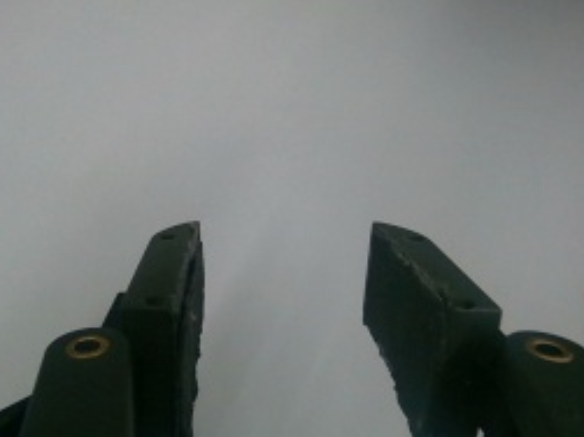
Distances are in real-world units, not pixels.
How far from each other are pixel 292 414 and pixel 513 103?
7.92 inches

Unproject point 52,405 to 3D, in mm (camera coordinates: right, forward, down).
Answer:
(-28, 56, 22)

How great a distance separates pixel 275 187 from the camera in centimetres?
22.6

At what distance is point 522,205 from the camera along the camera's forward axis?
0.24 meters

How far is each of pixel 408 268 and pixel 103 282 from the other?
0.14 meters

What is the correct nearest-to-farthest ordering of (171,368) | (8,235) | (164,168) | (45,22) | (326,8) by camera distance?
(171,368)
(8,235)
(164,168)
(45,22)
(326,8)

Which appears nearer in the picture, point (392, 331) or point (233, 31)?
point (392, 331)

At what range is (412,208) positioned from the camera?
0.23 metres

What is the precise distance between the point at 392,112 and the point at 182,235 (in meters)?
0.19

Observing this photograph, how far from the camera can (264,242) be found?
0.21 metres

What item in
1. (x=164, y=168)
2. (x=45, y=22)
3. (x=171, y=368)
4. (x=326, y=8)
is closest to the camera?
(x=171, y=368)

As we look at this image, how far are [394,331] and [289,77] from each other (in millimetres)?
198

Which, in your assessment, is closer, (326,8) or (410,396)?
(410,396)

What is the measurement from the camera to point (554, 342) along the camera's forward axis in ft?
0.24

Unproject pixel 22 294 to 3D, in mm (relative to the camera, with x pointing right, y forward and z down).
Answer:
(-103, 182, 29)

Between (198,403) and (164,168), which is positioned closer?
(198,403)

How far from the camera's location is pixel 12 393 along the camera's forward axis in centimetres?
16.2

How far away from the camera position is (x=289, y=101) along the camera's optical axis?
25.6 centimetres

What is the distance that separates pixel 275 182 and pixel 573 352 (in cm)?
16.5

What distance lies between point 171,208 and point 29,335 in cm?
7.5

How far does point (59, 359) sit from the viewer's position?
0.213 ft

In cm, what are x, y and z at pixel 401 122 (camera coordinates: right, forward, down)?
(5.3, 25.9, -4.8)

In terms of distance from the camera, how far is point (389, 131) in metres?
0.25
